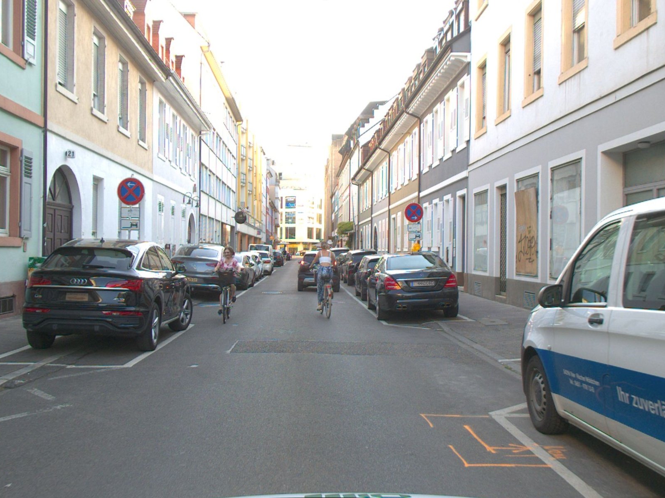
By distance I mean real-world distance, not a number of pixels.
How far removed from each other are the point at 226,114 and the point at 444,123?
26851mm

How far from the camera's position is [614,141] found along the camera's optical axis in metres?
12.4

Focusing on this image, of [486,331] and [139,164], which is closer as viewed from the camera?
[486,331]

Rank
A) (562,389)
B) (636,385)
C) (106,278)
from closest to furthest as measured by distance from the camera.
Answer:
1. (636,385)
2. (562,389)
3. (106,278)

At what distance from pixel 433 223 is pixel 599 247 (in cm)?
2442

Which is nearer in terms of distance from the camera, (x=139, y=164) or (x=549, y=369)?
(x=549, y=369)

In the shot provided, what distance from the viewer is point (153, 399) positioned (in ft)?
22.8

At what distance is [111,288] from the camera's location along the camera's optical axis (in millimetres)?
9505

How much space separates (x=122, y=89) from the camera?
73.2ft

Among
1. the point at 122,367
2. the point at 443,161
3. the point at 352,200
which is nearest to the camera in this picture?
the point at 122,367

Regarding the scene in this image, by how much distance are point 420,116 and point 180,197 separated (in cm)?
1212

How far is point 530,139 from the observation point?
16.7 meters

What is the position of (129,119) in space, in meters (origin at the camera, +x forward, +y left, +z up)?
(22.58, 6.86, 4.18)

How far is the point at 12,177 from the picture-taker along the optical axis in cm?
1377

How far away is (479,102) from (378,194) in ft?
90.8

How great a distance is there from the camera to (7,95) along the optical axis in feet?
43.0

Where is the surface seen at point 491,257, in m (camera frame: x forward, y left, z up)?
(20.24, -4.79, -0.24)

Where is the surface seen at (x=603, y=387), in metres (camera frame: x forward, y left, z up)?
(4.66, -1.87, -0.91)

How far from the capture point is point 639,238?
4.40 metres

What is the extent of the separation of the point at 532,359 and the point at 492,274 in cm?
1407

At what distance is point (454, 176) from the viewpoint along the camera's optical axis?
2506 centimetres

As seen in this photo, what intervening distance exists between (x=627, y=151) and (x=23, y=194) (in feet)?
39.5

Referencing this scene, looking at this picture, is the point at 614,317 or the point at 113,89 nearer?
the point at 614,317
